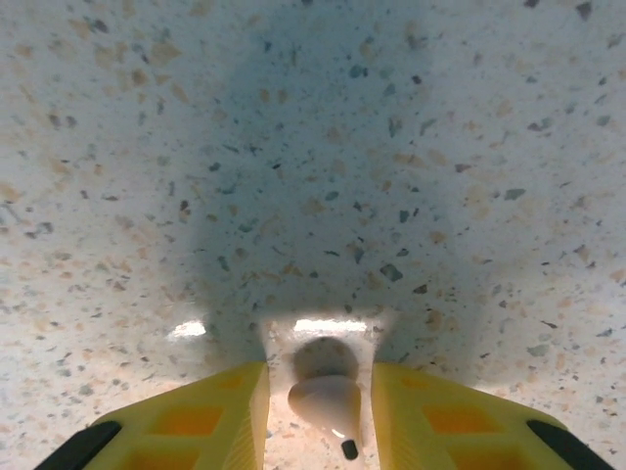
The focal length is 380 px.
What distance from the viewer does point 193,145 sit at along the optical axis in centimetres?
7.2

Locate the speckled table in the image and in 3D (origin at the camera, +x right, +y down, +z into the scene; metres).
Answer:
(313, 147), at (0.000, -0.017, 0.072)

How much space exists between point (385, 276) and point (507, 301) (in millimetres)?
27

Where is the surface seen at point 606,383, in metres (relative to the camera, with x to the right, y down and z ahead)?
(0.069, 0.034, 0.090)

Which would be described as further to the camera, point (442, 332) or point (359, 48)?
point (442, 332)

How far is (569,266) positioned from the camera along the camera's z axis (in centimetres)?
7.9

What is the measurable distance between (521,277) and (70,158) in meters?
0.095

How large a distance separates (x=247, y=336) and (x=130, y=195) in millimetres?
40

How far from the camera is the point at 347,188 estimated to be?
0.244 ft

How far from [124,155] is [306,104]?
0.037 m

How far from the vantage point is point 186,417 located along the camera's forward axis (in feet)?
0.234

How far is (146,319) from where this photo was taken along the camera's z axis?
8.8cm

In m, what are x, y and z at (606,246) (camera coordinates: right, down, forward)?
(0.059, 0.001, 0.077)

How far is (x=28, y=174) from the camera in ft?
0.250

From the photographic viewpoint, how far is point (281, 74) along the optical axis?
0.067m

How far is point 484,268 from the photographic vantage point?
8.0 centimetres

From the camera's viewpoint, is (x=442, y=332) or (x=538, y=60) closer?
(x=538, y=60)

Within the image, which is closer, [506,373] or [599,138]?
[599,138]
